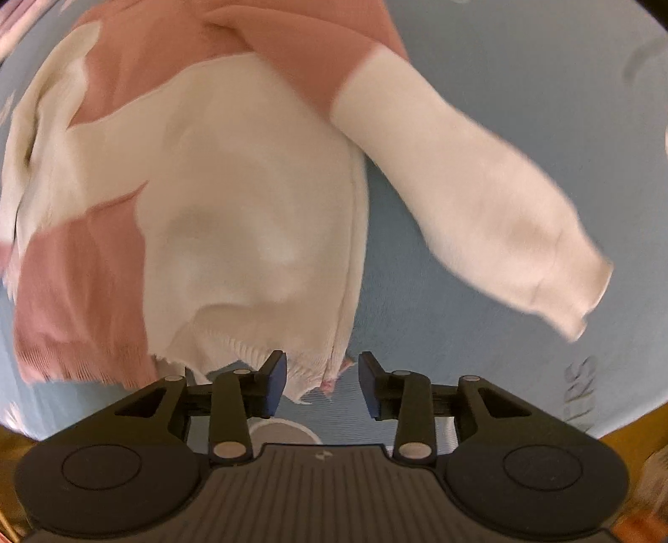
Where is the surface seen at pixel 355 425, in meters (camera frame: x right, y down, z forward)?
(0.016, 0.109, 0.205)

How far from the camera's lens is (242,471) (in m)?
0.048

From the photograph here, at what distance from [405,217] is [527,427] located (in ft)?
0.519

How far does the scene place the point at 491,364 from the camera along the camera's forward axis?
198mm

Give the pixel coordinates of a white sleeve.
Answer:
[482, 200]

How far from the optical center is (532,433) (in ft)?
0.179

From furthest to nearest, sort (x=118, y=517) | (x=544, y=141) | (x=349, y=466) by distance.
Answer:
(x=544, y=141) → (x=349, y=466) → (x=118, y=517)

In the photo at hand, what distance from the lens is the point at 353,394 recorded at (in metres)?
0.204

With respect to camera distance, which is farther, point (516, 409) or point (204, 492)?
point (516, 409)

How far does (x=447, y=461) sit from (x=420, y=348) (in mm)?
153

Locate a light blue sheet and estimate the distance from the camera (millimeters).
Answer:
(482, 73), 192 millimeters

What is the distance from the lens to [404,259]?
200mm

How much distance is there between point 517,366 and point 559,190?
0.136 m

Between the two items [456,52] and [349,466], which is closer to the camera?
[349,466]

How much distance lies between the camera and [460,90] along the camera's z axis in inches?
7.69

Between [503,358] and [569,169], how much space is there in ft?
0.515

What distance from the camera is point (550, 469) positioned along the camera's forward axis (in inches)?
1.64

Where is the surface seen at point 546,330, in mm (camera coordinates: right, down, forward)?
(160, 42, 193)

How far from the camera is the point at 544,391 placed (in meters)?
0.195
